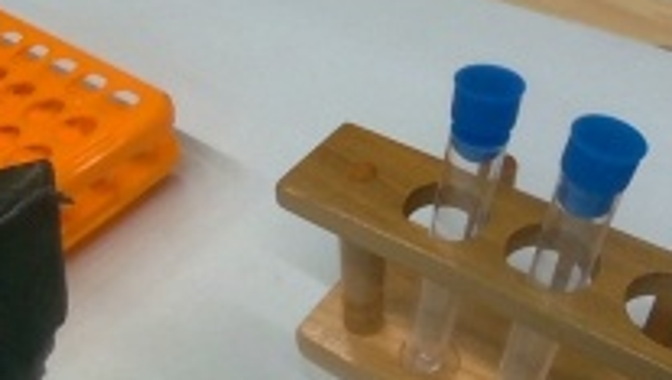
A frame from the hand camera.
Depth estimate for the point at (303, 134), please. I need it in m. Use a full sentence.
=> The camera sees the point at (303, 134) at a depth of 0.350 meters.
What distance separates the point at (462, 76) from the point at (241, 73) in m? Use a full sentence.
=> The point at (241, 73) lies at a distance from the point at (462, 76) of about 0.246 meters.
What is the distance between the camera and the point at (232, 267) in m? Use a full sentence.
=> The point at (232, 267) lies at roughly 0.291 meters from the camera.
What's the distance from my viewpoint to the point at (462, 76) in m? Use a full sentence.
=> Relative to the camera, the point at (462, 76) sits at a depth of 0.165 meters.
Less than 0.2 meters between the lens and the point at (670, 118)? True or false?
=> false
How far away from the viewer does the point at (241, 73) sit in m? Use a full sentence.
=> Relative to the camera, the point at (241, 73) sits at a depth of 0.393 meters.
